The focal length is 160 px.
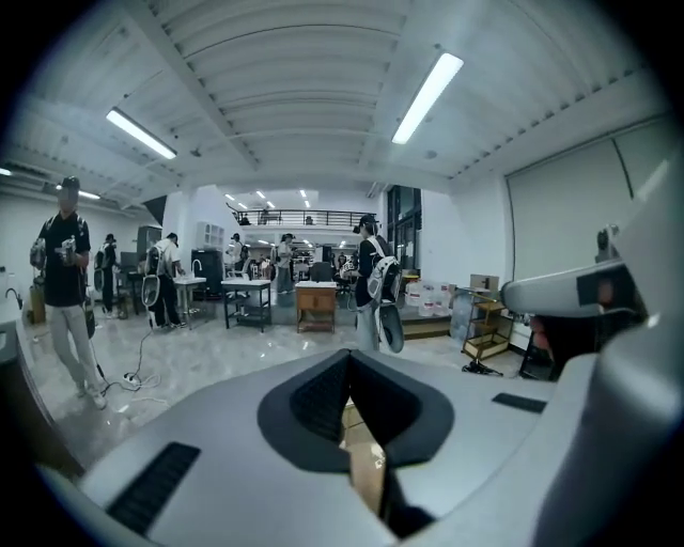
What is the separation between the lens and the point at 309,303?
230.6 cm

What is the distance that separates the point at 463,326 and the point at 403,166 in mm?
2803

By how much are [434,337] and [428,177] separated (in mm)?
2863

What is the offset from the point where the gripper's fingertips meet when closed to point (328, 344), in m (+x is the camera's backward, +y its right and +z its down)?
(-1.942, -0.221, 0.925)

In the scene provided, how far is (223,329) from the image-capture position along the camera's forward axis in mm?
2091

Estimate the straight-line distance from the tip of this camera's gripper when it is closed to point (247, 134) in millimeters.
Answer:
2486

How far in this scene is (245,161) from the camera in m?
1.985

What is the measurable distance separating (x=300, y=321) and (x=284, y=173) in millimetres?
2576

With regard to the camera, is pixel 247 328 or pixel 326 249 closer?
pixel 247 328

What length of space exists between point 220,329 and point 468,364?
11.157ft

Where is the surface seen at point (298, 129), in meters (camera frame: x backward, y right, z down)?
(-1.590, -0.573, -1.783)

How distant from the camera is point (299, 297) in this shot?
90.06 inches

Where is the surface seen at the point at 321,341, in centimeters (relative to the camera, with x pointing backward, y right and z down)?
(-212.8, -32.5, 96.8)

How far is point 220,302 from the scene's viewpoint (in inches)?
100.40

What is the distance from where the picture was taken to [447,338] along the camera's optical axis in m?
2.141

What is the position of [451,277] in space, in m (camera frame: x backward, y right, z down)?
(-2.945, 2.184, 0.108)

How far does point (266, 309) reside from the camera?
2.552 m

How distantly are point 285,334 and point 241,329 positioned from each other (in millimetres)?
757

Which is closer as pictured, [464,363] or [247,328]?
[464,363]

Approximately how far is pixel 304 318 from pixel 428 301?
2.175m

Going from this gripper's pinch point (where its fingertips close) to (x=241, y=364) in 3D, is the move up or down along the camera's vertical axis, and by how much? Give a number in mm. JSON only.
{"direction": "down", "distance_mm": 919}

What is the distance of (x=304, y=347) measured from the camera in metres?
1.905

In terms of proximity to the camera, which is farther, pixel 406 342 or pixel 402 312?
pixel 402 312

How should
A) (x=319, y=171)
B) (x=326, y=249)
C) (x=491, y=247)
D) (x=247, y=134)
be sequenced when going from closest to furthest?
(x=247, y=134), (x=491, y=247), (x=319, y=171), (x=326, y=249)

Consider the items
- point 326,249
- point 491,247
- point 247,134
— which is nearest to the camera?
point 247,134

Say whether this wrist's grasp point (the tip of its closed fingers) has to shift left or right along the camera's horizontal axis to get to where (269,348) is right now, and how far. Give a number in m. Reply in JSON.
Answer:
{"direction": "left", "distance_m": 0.936}

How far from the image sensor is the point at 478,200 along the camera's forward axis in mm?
2137
